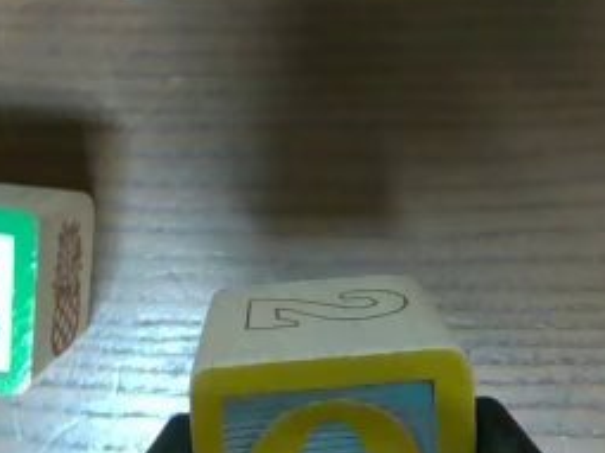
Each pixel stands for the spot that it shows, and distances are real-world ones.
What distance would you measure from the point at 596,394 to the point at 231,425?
99mm

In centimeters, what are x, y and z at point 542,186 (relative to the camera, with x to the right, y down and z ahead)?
(4.6, -0.8, 14.8)

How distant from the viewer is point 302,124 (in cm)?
14.8

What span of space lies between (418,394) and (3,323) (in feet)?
0.239

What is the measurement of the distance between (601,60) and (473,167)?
0.032 metres

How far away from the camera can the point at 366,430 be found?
0.081 metres

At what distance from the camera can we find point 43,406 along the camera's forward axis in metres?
0.157

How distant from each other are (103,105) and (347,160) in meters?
0.048

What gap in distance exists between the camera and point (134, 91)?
0.148 metres

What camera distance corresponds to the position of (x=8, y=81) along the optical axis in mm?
148

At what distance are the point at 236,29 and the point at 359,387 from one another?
0.086 metres

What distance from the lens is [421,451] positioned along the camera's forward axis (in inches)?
3.19

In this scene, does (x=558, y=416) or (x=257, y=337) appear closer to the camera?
(x=257, y=337)

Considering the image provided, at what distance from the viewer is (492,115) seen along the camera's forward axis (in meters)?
0.146

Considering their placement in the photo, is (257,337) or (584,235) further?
(584,235)

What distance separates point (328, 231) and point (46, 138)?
58 mm

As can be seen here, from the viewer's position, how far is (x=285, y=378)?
0.081 m

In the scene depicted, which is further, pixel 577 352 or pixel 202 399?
pixel 577 352

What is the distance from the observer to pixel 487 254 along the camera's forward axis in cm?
15.0

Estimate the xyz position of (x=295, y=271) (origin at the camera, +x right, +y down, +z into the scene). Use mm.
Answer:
(-1, 9, 151)

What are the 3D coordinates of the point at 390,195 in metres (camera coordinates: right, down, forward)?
(0.017, -0.006, 0.149)
